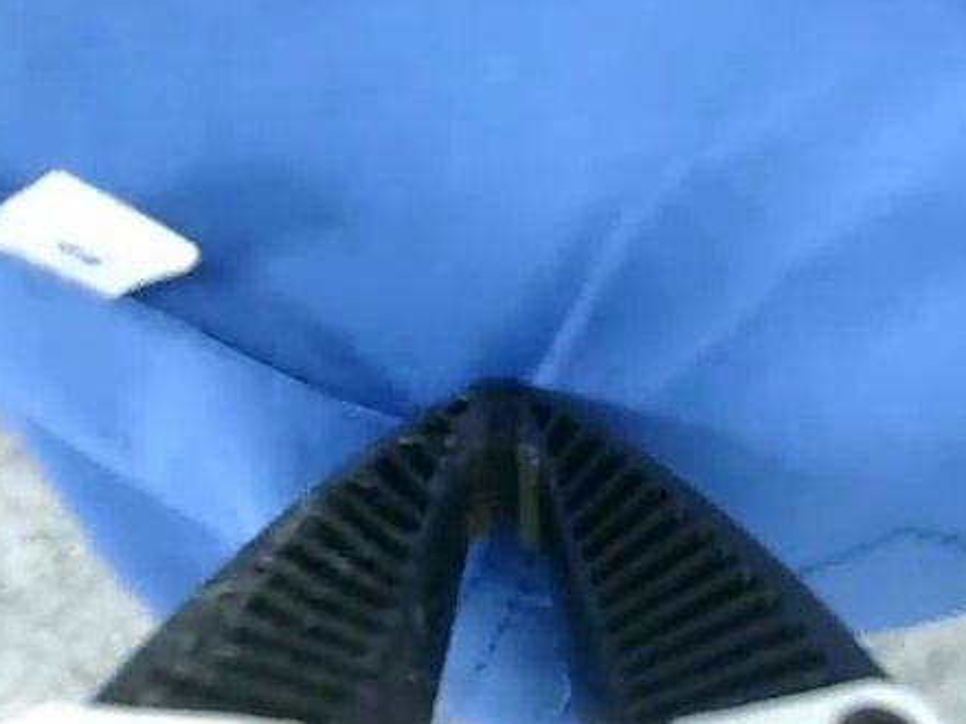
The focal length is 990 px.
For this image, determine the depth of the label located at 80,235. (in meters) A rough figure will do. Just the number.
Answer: 0.13
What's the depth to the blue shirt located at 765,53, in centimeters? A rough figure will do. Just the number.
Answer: 12
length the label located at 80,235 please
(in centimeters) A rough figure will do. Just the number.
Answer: 2
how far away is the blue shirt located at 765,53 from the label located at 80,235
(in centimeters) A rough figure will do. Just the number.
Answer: 9
